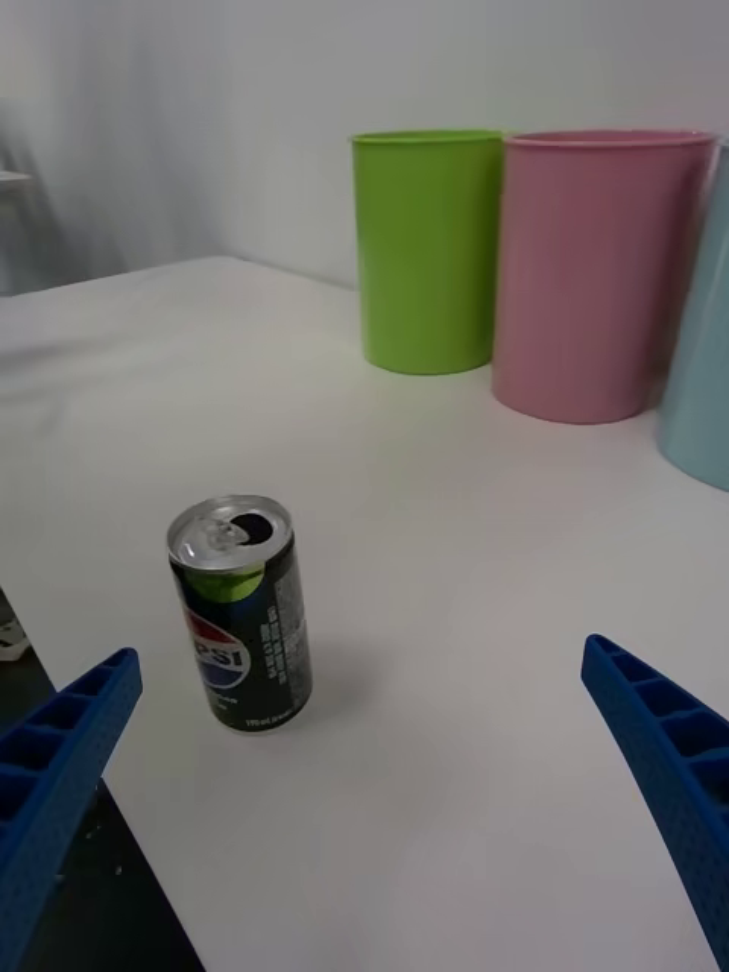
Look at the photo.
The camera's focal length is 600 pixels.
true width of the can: 0.049m.
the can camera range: 0.239m.
